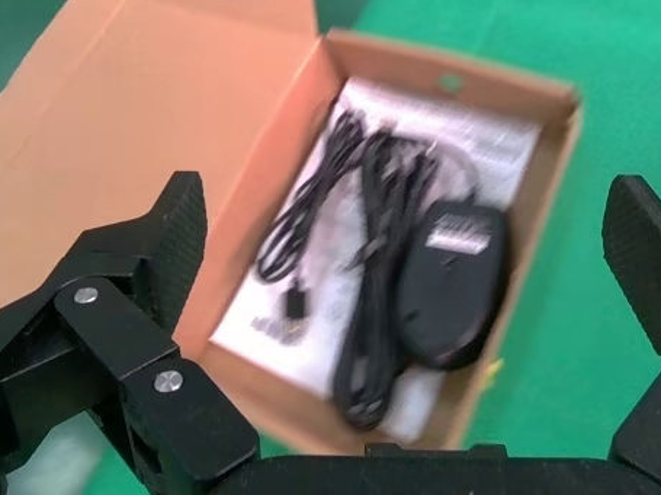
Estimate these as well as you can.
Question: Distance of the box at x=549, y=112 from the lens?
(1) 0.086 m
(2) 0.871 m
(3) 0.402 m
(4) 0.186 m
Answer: 3

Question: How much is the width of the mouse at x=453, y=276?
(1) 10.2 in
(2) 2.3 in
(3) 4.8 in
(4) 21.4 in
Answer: 2

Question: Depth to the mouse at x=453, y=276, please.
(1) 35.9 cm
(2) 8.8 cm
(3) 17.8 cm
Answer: 1

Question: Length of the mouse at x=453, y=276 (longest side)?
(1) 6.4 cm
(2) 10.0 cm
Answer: 2

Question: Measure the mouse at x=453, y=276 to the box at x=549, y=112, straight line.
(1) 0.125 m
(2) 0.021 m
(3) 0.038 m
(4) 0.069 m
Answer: 1

